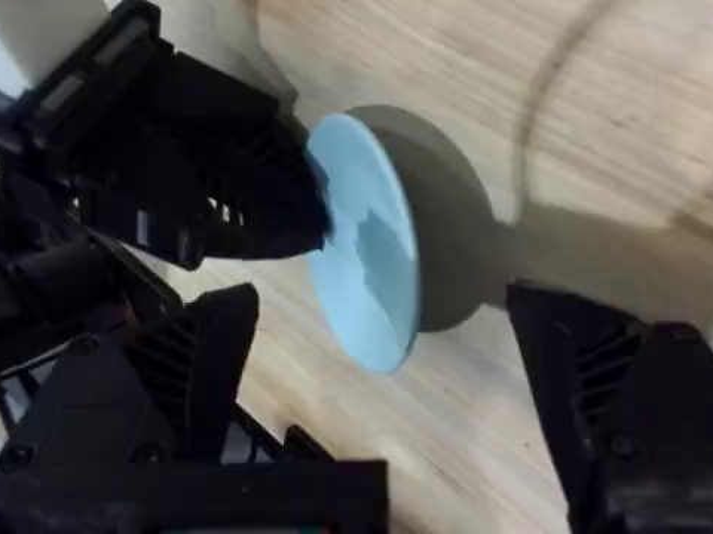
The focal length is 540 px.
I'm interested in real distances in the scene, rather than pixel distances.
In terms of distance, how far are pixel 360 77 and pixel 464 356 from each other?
13.8 centimetres

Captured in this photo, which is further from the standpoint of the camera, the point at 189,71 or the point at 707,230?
the point at 189,71

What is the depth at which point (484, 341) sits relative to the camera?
0.248 metres

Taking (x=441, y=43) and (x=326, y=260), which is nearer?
(x=441, y=43)

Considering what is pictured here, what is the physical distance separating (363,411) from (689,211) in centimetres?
22.6

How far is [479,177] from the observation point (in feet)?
0.703

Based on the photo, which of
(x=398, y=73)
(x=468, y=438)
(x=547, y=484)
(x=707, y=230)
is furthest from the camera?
(x=468, y=438)

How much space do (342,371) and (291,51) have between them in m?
0.186

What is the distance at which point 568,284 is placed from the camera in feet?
0.682

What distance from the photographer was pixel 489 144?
0.674ft

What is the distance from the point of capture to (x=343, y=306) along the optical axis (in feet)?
0.887

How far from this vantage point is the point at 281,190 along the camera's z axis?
24.9 centimetres

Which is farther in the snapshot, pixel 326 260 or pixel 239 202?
pixel 326 260

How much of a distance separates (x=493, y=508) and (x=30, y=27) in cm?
30.4

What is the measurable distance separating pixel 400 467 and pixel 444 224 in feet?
0.579

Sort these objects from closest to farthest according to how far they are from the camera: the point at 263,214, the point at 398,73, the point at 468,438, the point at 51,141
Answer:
the point at 51,141, the point at 398,73, the point at 263,214, the point at 468,438

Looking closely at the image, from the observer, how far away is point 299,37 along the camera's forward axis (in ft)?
0.804

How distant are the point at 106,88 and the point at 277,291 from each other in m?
0.161

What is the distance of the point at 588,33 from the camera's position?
16.7 centimetres

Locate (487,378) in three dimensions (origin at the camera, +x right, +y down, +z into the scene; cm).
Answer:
(6.2, 5.3, 25.6)

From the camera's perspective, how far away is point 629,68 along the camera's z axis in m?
0.164

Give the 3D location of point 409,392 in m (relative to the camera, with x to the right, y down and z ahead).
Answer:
(0.029, 0.069, 0.301)

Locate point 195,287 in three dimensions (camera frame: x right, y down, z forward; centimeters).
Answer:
(-12.1, 1.5, 41.4)
